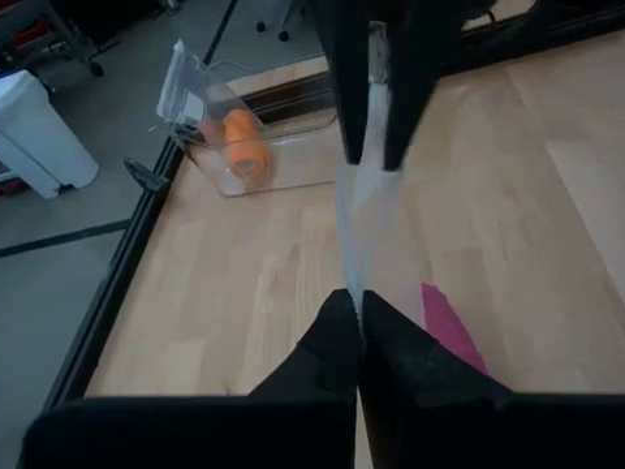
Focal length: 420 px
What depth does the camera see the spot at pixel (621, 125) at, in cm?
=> 40.3 centimetres.
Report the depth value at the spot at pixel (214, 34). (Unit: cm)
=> 335.3 centimetres.
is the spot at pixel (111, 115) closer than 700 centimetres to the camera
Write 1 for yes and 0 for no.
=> 1
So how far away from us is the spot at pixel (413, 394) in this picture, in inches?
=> 2.3 inches.
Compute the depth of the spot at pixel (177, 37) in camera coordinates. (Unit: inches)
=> 141.9 inches.
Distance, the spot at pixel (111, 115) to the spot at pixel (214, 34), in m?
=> 1.054 metres.
